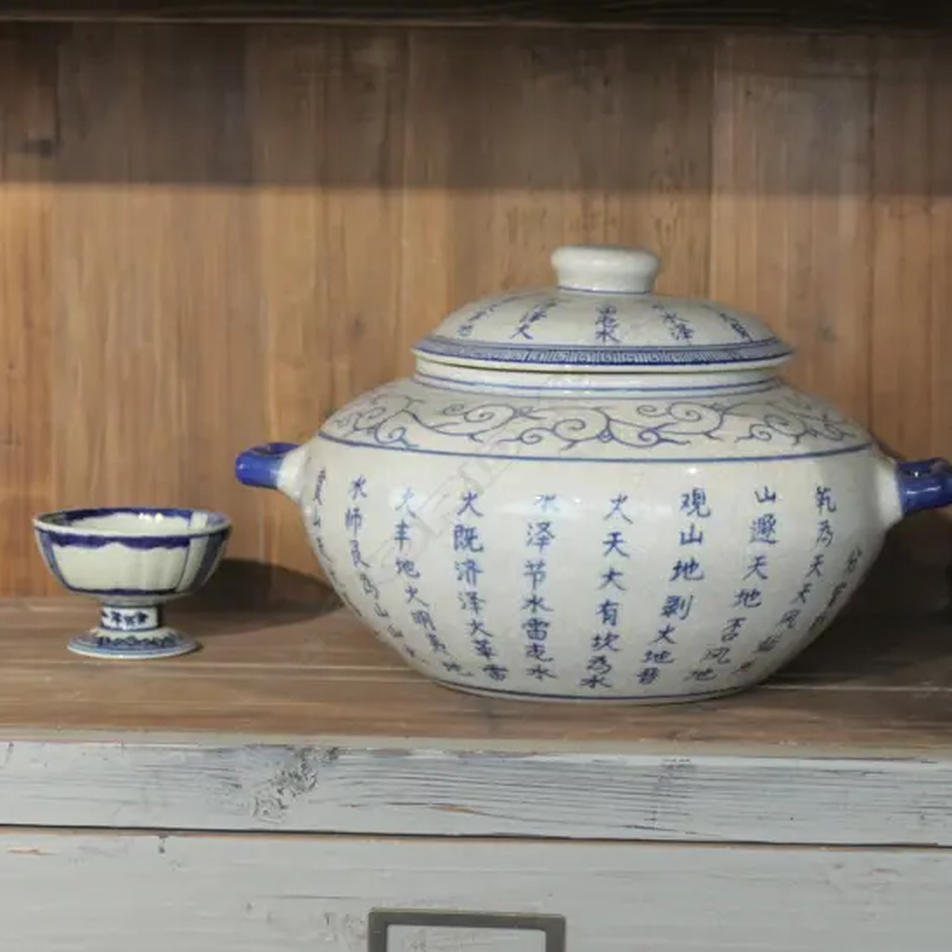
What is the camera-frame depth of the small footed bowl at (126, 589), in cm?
174.2
